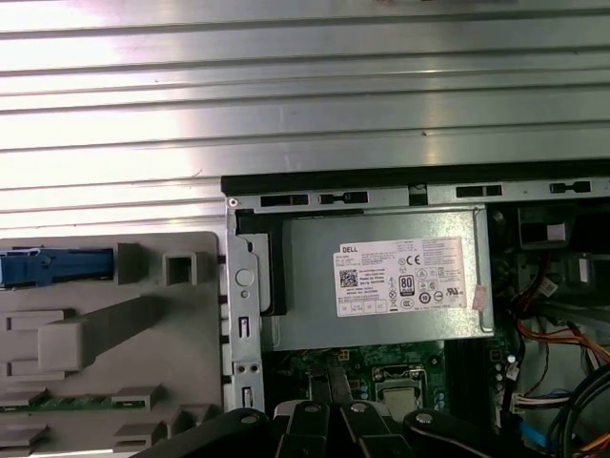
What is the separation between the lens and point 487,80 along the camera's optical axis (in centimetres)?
39.1

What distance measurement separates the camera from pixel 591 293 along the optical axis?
0.370 m

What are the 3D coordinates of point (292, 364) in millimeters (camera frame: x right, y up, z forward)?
(-12, -123, 352)

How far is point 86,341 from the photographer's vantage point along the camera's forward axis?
23.4 cm

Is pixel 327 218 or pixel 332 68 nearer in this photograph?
pixel 327 218

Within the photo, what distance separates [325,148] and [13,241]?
0.323 m

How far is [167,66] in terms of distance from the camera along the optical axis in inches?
15.08

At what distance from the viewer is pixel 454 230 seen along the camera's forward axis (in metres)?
0.222

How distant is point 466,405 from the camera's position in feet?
1.164

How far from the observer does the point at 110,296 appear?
0.366 metres

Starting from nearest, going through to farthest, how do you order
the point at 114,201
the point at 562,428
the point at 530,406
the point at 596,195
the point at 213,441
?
the point at 213,441
the point at 596,195
the point at 562,428
the point at 530,406
the point at 114,201

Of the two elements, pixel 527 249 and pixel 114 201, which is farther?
pixel 114 201

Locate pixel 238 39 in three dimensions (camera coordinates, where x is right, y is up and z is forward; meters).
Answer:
(-0.069, 0.200, 0.385)

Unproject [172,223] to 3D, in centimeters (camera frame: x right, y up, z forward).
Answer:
(-13.3, 1.0, 37.8)

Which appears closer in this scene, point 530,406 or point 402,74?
point 530,406

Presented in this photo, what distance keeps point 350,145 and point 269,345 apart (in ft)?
0.781

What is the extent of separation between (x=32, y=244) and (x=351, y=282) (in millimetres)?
331

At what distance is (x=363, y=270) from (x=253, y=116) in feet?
0.762

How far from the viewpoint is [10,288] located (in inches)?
8.78

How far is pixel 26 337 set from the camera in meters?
0.360

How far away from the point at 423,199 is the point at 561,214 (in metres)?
0.089

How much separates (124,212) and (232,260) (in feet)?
0.742

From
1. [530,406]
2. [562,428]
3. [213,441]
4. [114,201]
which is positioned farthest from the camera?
[114,201]
